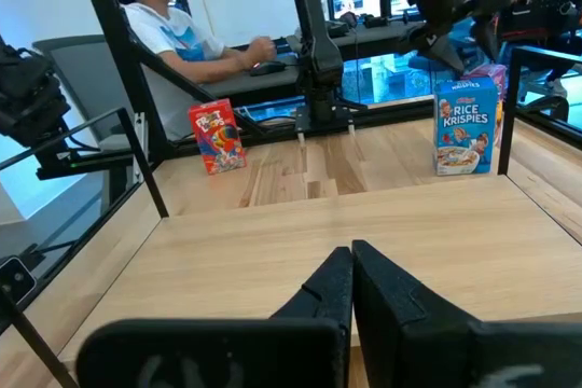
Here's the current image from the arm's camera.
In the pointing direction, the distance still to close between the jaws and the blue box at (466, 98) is 370 millimeters.
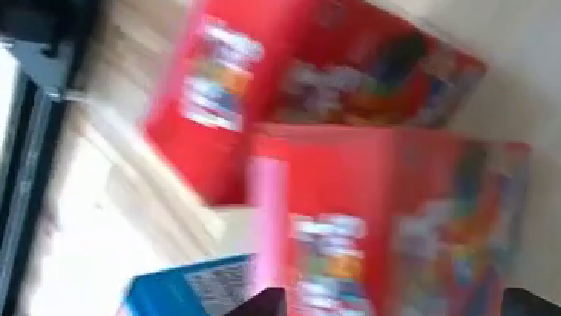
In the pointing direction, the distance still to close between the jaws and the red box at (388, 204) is 14 millimeters.
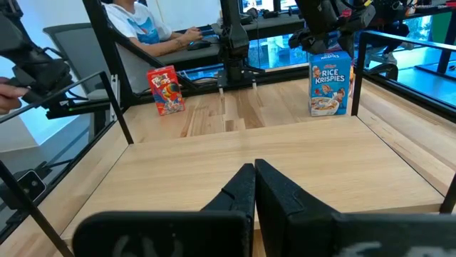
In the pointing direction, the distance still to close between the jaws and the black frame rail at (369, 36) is 252 millimeters.
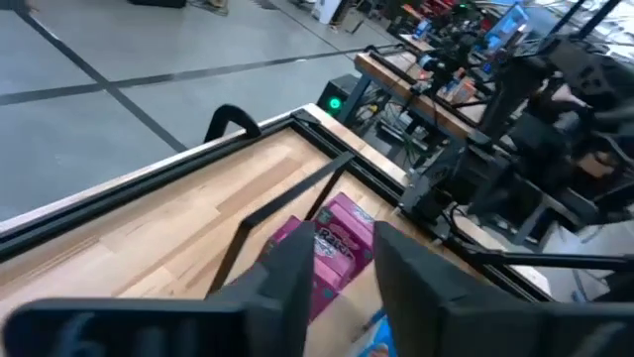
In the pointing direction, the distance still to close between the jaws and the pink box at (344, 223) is 197 millimeters.
